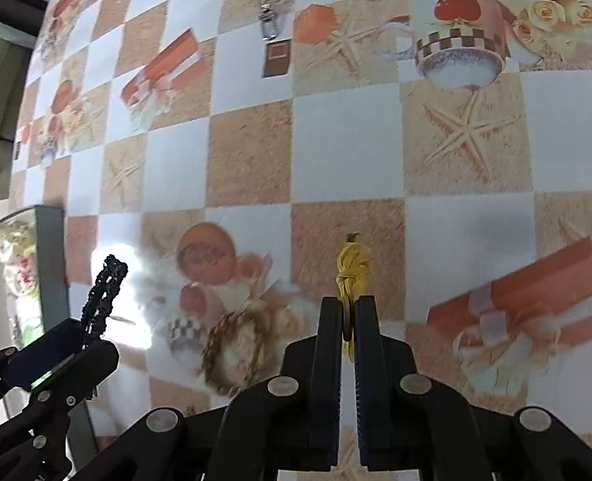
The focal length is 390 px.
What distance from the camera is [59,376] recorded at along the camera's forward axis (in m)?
0.149

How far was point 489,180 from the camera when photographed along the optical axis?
173 millimetres

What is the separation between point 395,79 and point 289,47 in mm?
76

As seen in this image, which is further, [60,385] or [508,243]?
[508,243]

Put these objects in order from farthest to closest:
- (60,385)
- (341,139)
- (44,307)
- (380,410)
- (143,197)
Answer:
(44,307)
(143,197)
(341,139)
(60,385)
(380,410)

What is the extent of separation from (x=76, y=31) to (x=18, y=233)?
0.814ft

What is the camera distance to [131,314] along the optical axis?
295 mm

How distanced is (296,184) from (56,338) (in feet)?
0.547

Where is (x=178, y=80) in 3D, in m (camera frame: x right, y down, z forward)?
(-0.093, -0.120, 0.275)

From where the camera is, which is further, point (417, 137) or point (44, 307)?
point (44, 307)

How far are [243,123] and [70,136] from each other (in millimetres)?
238

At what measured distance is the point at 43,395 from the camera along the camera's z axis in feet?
0.460

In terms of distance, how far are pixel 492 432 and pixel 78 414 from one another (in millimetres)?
400

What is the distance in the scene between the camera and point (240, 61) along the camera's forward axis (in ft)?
0.809

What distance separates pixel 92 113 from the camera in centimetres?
33.6

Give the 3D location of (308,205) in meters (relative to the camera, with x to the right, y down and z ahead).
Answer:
(0.007, -0.020, 0.220)

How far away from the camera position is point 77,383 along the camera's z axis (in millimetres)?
155

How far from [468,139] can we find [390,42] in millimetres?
73

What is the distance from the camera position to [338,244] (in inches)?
8.32

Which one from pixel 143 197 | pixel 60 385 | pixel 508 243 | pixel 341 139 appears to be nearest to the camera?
pixel 60 385

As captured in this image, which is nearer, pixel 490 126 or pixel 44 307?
pixel 490 126

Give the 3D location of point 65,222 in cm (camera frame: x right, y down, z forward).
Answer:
(-23.9, -1.4, 35.2)

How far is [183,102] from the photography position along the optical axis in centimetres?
27.1
